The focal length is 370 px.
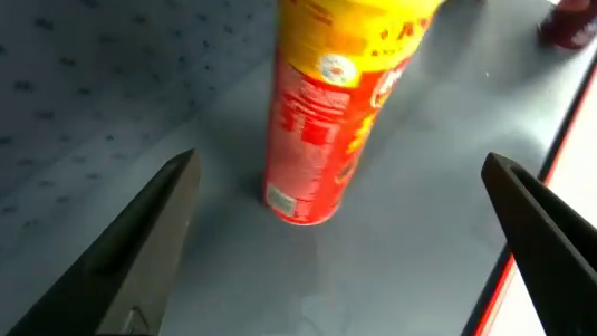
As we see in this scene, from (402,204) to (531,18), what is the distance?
36.9 cm

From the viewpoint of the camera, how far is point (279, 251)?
0.917 feet

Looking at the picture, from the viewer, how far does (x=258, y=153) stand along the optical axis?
0.32 m

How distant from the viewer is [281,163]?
0.23m

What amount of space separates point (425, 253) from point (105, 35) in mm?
273

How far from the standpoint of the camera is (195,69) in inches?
12.15

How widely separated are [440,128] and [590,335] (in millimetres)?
307

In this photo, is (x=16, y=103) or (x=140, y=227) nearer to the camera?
(x=140, y=227)

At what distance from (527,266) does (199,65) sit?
0.915 ft

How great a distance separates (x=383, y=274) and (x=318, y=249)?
2.10 inches

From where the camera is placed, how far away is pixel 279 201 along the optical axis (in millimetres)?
271

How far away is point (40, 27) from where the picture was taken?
200 millimetres

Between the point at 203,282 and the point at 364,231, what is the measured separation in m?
0.13

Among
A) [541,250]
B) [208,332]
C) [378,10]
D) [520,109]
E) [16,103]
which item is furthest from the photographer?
[520,109]

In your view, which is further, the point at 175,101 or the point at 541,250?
the point at 175,101

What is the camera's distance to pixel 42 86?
0.22 meters

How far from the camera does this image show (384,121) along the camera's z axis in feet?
1.18

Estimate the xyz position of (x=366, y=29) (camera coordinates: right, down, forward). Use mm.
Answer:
(25, -50, 134)

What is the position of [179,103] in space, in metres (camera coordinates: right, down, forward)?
(-0.099, -0.054, 0.313)

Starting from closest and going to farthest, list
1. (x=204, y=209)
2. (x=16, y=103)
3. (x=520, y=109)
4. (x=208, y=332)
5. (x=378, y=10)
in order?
(x=378, y=10)
(x=16, y=103)
(x=208, y=332)
(x=204, y=209)
(x=520, y=109)

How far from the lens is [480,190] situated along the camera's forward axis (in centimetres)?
32.6

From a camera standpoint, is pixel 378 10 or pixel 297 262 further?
pixel 297 262

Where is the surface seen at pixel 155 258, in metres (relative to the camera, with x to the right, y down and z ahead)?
(-0.035, 0.022, 0.091)
